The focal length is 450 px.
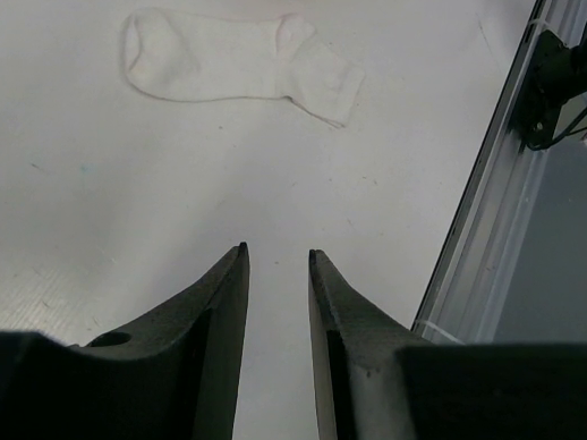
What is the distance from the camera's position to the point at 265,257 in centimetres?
42.6

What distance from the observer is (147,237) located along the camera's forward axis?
38.7 centimetres

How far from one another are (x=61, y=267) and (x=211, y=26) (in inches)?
10.66

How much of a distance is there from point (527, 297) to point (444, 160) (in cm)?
19.8

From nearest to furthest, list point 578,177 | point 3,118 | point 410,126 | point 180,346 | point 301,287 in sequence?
point 180,346
point 3,118
point 301,287
point 410,126
point 578,177

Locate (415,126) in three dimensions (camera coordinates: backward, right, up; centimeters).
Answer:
(-53.2, 14.8, 11.3)

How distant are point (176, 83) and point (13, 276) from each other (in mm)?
216

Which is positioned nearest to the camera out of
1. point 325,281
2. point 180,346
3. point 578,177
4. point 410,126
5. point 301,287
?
point 180,346

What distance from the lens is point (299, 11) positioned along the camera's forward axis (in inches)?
19.57

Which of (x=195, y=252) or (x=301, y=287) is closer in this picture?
(x=195, y=252)

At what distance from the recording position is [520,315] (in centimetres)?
53.6

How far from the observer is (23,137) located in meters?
0.363

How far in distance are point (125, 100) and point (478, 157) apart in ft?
1.406

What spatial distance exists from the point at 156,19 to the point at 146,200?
0.565 ft

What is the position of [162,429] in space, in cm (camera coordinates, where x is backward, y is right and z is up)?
(-6.2, -1.8, -2.9)

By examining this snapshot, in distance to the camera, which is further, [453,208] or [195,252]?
[453,208]

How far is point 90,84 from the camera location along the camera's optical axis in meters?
0.392

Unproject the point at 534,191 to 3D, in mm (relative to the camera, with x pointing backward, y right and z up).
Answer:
(-591, 324, 39)

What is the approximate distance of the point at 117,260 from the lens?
374 mm

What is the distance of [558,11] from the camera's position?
2.284ft

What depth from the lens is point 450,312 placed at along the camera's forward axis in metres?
0.497

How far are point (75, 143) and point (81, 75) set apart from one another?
6.5cm

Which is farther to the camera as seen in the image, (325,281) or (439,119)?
(439,119)
